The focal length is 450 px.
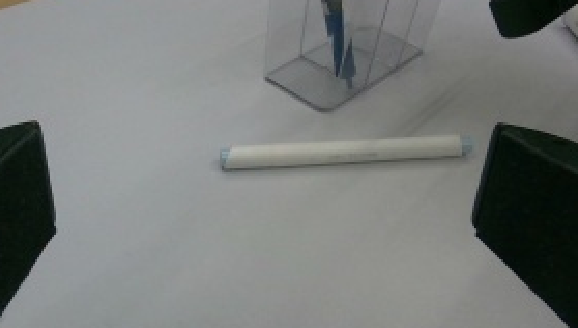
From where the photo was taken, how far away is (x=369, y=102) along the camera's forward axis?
0.312 metres

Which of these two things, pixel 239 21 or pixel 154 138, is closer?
pixel 154 138

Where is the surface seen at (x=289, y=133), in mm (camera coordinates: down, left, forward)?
(-19, 1, 280)

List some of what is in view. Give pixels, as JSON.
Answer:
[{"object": "clear holder", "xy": [344, 9]}]

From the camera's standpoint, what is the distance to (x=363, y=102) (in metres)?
0.312

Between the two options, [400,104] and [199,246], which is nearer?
[199,246]

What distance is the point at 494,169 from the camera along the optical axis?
8.0cm

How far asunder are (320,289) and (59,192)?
14.3 cm

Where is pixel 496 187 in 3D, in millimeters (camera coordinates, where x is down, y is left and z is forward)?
(4, -34, 80)

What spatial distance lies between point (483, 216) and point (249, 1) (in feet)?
1.231

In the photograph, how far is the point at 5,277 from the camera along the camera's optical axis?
6.7 centimetres

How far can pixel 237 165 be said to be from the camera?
24.8 cm

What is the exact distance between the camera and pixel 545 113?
12.72 inches

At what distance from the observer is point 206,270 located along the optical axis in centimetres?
20.2

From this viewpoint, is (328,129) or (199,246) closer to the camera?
(199,246)

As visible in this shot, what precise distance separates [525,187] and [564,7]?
0.151 meters

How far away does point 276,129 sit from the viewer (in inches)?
11.09

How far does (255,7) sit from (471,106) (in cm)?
20.3
